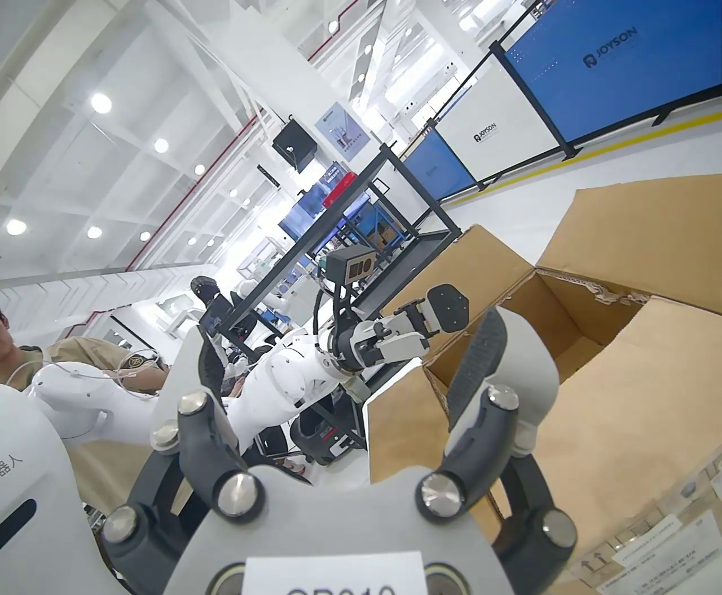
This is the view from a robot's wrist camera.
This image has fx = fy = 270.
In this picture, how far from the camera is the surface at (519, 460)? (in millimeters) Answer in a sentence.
Looking through the camera, the surface at (519, 460) is about 81 mm away.
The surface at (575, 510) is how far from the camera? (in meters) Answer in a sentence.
From the lens, the surface at (575, 510) is about 0.179 m away.
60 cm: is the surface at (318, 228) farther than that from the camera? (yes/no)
Yes
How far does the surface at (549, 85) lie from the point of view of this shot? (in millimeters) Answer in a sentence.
The distance between the lens and the surface at (549, 85) is 1913 mm.
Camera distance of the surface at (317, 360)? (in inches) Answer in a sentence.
Seen from the camera, the surface at (317, 360) lies at a depth of 14.8 in.
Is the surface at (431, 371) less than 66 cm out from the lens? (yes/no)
Yes
